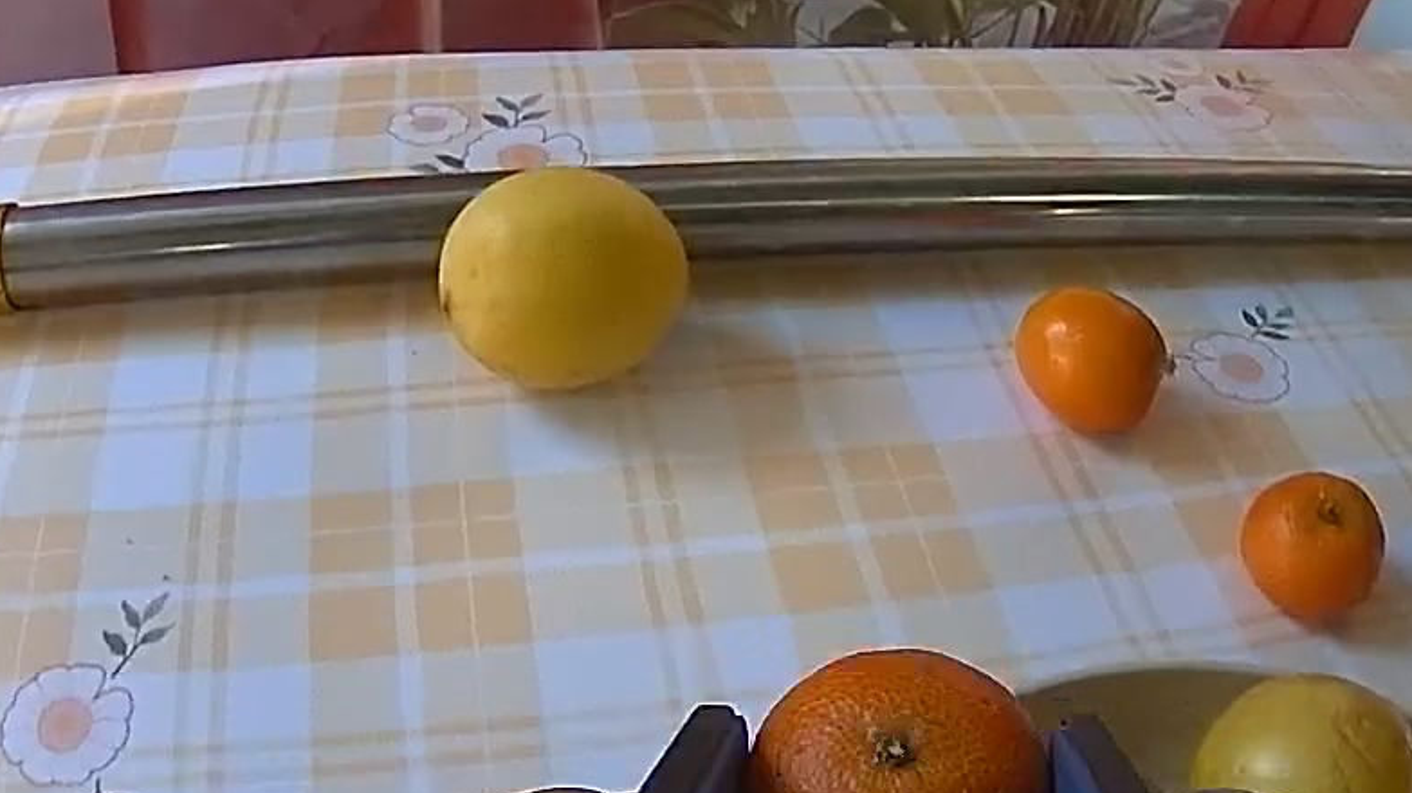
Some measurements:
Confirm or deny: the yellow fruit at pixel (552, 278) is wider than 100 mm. nope
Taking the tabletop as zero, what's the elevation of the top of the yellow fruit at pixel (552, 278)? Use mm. 51
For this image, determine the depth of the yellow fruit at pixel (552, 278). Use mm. 306
